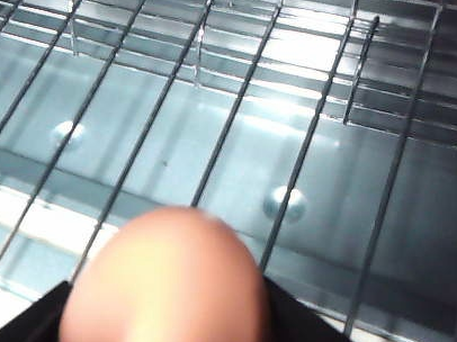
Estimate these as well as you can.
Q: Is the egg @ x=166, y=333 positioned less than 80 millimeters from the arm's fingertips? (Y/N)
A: Y.
